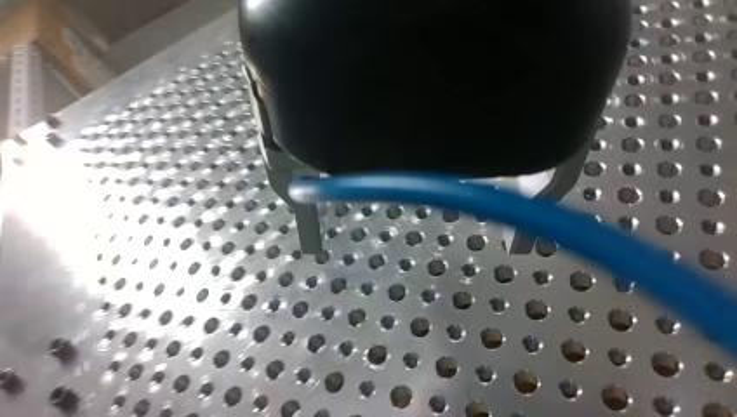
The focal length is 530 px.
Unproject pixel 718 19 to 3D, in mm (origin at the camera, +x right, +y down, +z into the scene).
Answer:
(167, -100, 256)

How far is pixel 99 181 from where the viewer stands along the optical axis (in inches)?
13.78

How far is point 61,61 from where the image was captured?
138.3cm

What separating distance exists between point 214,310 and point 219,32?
0.881 ft

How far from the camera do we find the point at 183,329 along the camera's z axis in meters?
0.248

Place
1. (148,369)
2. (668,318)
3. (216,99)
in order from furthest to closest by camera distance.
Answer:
(216,99) → (148,369) → (668,318)

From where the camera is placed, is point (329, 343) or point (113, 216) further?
point (113, 216)

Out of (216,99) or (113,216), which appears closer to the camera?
(113,216)

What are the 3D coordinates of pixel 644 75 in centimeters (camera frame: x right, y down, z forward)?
(12.7, -7.0, 25.0)

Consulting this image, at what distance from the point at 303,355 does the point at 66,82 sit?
147.2 cm

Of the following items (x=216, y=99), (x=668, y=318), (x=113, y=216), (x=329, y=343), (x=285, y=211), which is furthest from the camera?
(x=216, y=99)

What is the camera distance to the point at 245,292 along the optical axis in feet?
0.819

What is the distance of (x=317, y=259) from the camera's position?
0.249 meters

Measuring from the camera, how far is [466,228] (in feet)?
0.753

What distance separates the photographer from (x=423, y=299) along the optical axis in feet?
0.711

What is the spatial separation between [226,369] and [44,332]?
0.400 ft

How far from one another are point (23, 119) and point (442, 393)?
110.2 centimetres

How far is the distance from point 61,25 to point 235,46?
5.004ft

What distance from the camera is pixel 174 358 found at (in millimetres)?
239

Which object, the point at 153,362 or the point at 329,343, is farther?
the point at 153,362

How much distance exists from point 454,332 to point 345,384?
0.154ft

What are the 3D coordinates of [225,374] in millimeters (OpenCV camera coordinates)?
(-64, 64, 226)

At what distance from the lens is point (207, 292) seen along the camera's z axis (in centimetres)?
26.0
